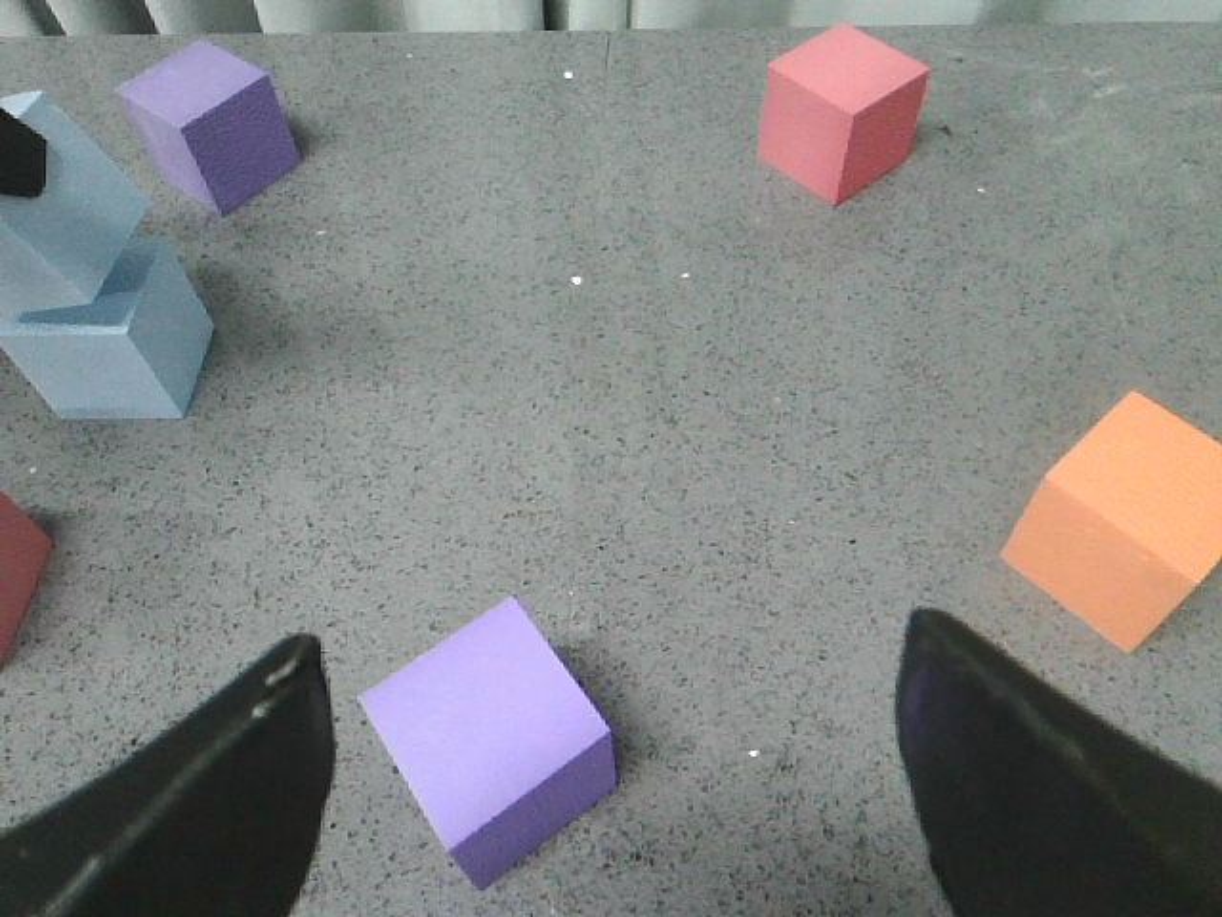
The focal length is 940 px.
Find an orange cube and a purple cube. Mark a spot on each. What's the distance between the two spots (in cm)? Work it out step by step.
Orange cube: at (1117, 535), depth ≈ 33.6 cm
Purple cube: at (499, 740), depth ≈ 29.9 cm
Gap across the image ≈ 22.4 cm
Depth gap = 33.6 − 29.9 = 3.7 cm
Distance = √(gap across the image² + depth gap²) = √(22.4² + 3.7²) = 22.7 cm
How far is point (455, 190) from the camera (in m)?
0.547
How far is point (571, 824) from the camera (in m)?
0.341
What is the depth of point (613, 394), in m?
0.456
